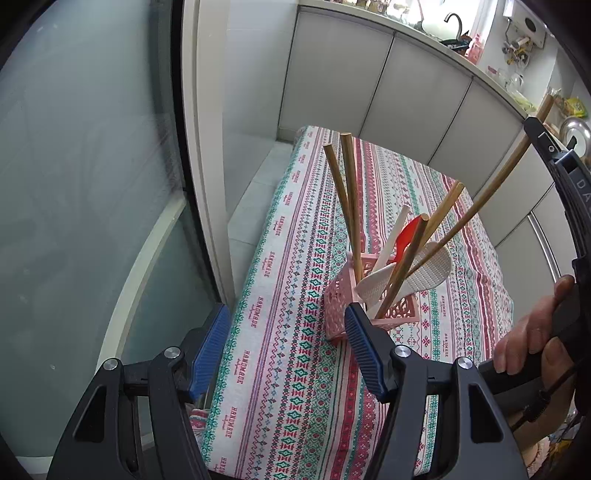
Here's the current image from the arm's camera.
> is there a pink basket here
yep
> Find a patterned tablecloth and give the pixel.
x=280, y=369
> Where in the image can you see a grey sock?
no grey sock in this image
